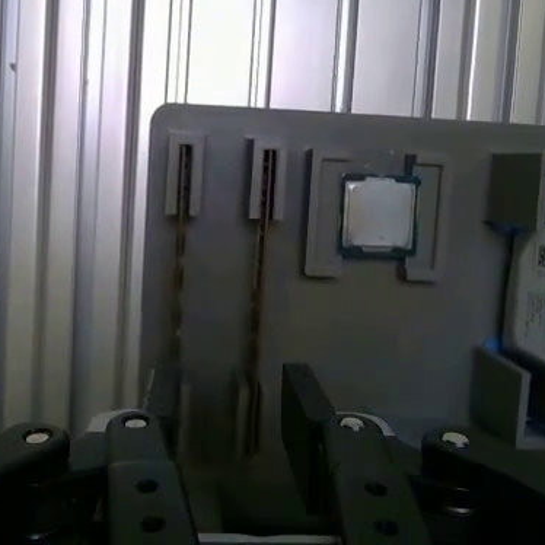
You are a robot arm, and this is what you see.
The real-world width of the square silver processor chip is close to 33 mm.
